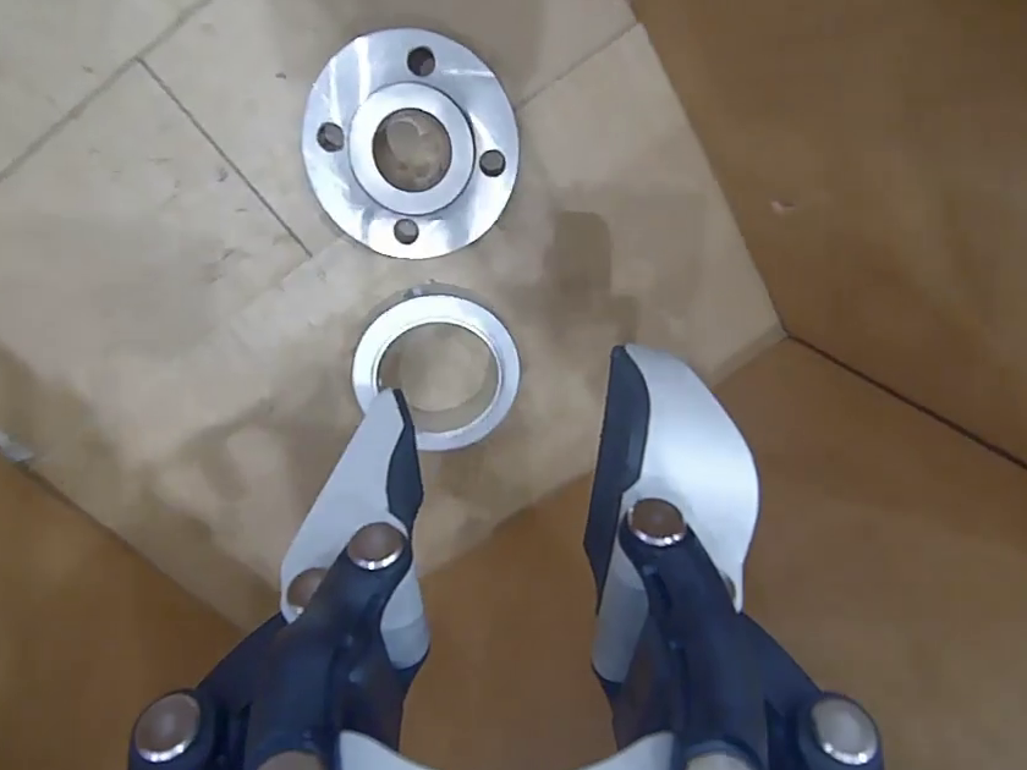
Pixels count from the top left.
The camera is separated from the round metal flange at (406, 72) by 14.9cm.
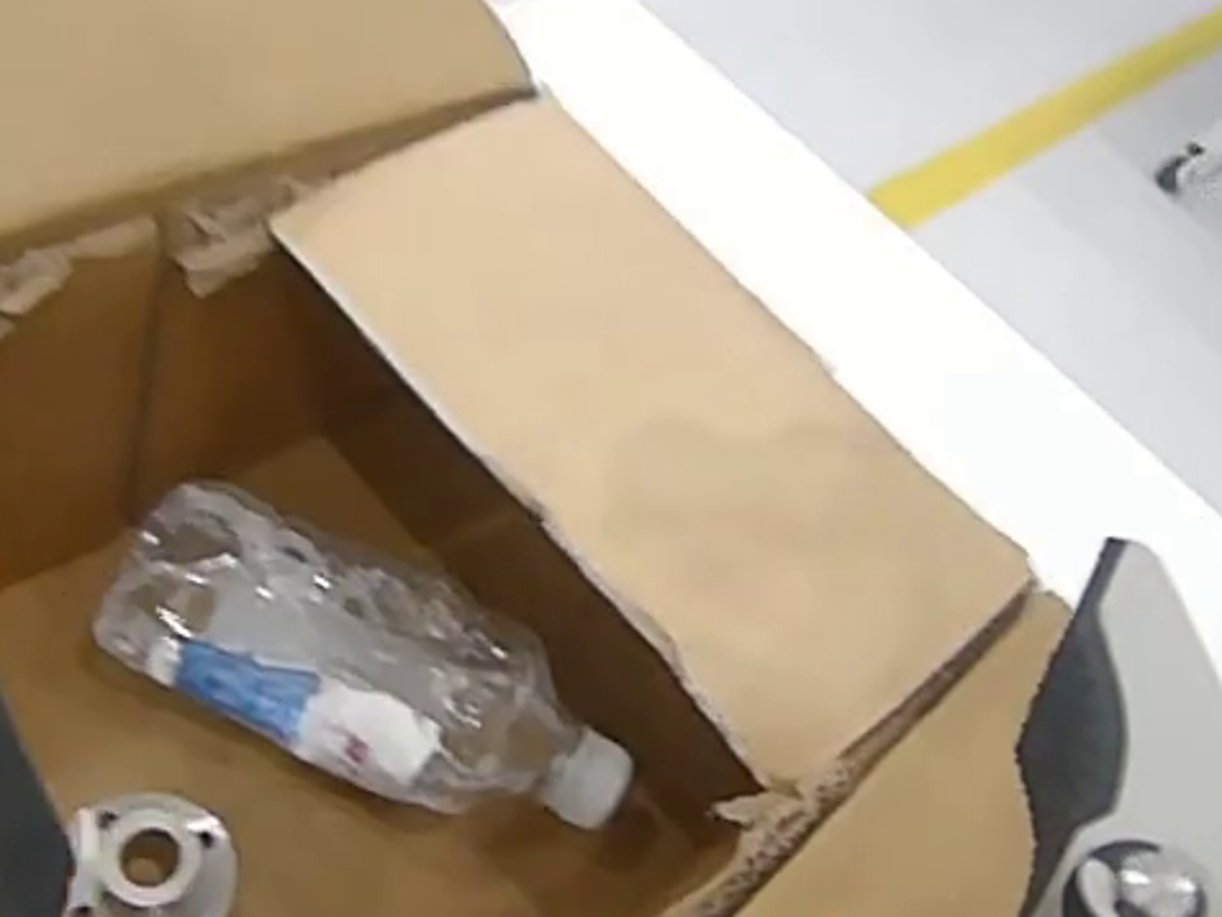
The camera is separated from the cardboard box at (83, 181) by 32.1cm.
